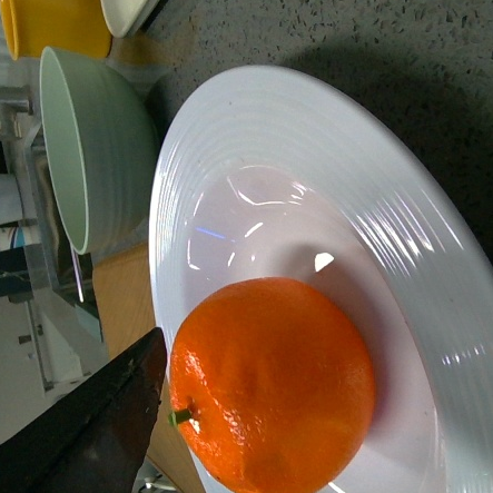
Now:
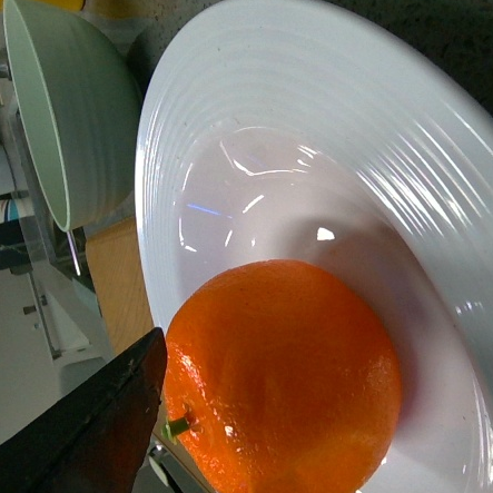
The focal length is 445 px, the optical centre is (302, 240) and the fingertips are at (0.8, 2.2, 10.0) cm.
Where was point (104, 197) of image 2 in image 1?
[119, 223]
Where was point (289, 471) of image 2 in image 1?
[276, 450]
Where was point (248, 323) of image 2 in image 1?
[246, 326]
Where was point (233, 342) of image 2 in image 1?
[232, 341]
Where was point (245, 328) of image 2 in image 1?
[243, 330]
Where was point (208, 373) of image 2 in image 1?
[210, 366]
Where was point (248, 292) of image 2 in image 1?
[247, 301]
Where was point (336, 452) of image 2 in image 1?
[316, 436]
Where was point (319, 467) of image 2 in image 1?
[301, 450]
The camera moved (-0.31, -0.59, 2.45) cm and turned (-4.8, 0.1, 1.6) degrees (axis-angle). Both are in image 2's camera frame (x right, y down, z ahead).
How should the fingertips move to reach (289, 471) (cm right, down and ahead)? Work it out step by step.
Same point in image 1: (276, 450)
Lens distortion: small
Without the rotation = (276, 450) rotated by (4.8, -0.1, -1.6) degrees = (281, 407)
Shift in y = 407 − 471 = -64 px
Pixels from centre = 407 − 240 = 167 px
Depth = (focal length × move down − pixels from centre × move ahead) / shift = (445 × (-0.59) − 167 × 2.45) / (-64) = (-262.55 − 409.15) / (-64) = -671.7 / (-64) = 10.5 cm
Right of the camera = (x − centre x) × depth / focal length = (289 − 302) × 10.5 / 445 = -0.3 cm
Down from the camera = (y − centre y) × depth / focal length = (471 − 240) × 10.5 / 445 = 5.5 cm
From the fingertips = (right, down, depth) − fingertips = (-0.3, 5.5, 10.5) − (0.8, 2.2, 10.0) = (-1.1, 3.3, 0.5) cm
Is that point where the fingertips would close? no
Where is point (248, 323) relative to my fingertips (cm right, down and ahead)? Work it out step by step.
Same point in image 1: (246, 326)
Lens distortion: small
Without the rotation = (246, 326) rotated by (4.8, -0.1, -1.6) degrees = (248, 289)
Shift in y = 289 − 323 = -34 px
Pixels from centre = 289 − 240 = 49 px
Depth = (focal length × move down − pixels from centre × move ahead) / shift = (445 × (-0.59) − 49 × 2.45) / (-34) = (-262.55 − 120.05) / (-34) = -382.6 / (-34) = 11.3 cm
Right of the camera = (x − centre x) × depth / focal length = (248 − 302) × 11.3 / 445 = -1.4 cm
Down from the camera = (y − centre y) × depth / focal length = (323 − 240) × 11.3 / 445 = 2.1 cm
From the fingertips = (right, down, depth) − fingertips = (-1.4, 2.1, 11.3) − (0.8, 2.2, 10.0) = (-2.2, -0.1, 1.3) cm
Is that point where the fingertips would close? maybe
